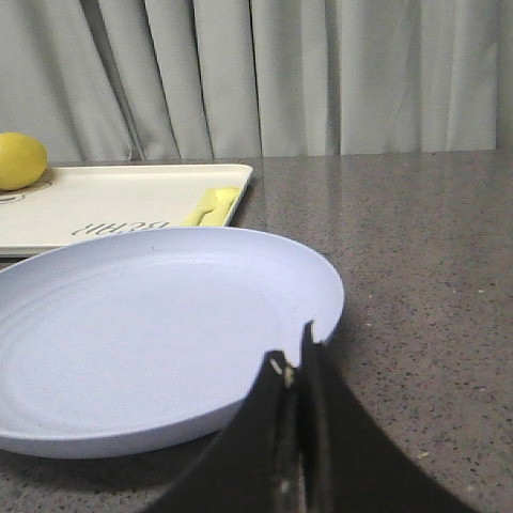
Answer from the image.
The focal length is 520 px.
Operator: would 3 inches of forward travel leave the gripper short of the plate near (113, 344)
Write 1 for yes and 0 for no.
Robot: 1
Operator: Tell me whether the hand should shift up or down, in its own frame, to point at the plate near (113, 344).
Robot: Down
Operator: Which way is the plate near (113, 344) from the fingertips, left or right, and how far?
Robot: Left 4.2 inches
